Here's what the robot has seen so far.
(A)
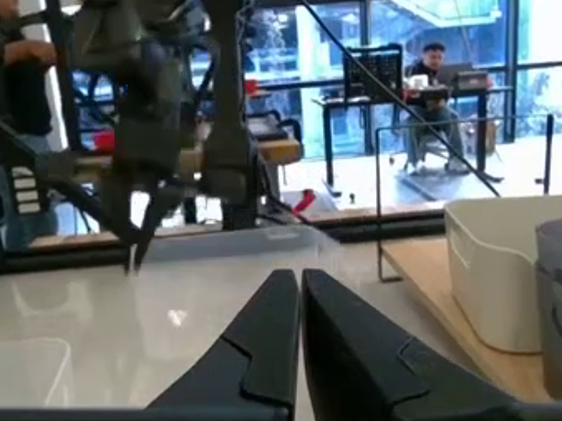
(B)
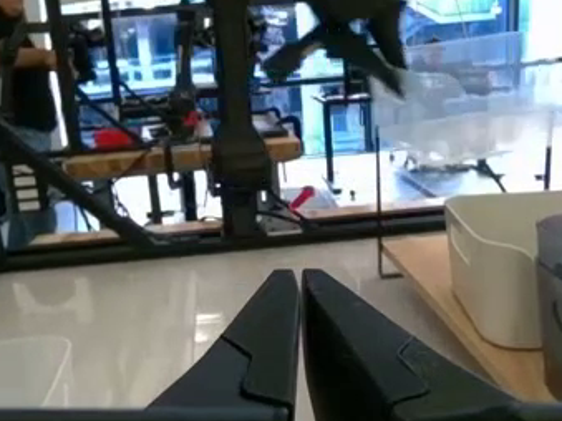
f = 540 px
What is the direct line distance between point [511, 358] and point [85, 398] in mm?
341 mm
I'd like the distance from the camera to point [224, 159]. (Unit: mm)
721 mm
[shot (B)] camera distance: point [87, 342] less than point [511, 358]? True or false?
false
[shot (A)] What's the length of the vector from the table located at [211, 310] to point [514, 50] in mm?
4125 mm
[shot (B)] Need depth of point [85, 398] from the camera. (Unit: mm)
455 mm
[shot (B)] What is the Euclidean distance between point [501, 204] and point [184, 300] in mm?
361 mm
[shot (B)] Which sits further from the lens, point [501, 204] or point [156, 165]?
point [156, 165]
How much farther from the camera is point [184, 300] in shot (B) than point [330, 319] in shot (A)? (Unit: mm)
554 mm
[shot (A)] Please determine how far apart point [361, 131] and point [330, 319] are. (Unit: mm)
3898 mm
